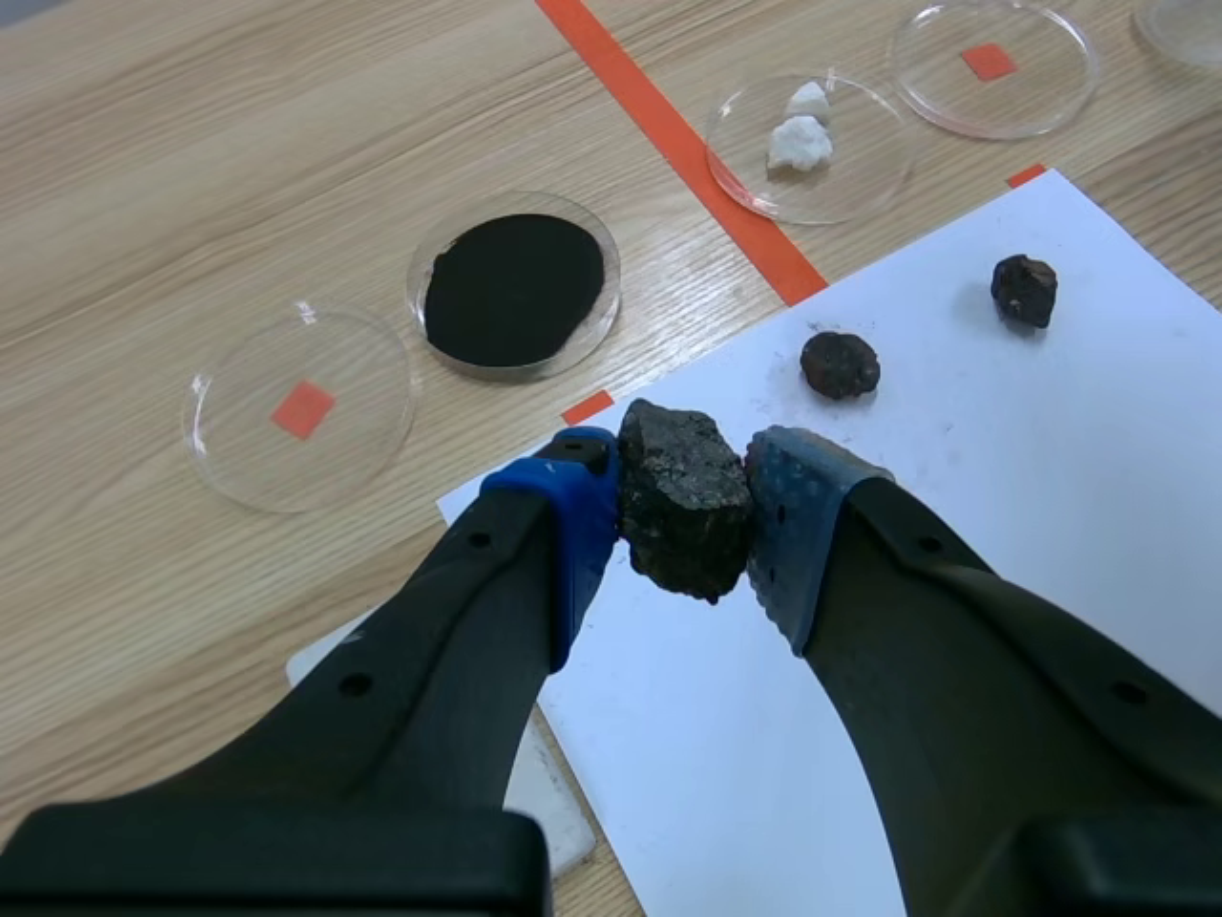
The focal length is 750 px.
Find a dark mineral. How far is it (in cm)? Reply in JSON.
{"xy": [678, 493], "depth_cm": 13.5}
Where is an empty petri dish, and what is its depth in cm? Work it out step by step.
Pixel: (302, 405)
Edges: (208, 482), (399, 343)
Span in the image = √((399 - 208)² + (482 - 343)²) = 236 px
Physical span ≈ 9.4 cm
Depth = focal length × physical span / span in the image = 750 × 9.4 / 236 = 29.9 cm
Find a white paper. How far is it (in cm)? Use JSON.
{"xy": [993, 497], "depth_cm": 26.6}
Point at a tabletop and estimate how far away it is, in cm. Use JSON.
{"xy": [193, 191], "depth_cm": 36.6}
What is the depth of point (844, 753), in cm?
23.5
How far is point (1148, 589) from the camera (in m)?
0.248
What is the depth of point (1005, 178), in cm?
32.5
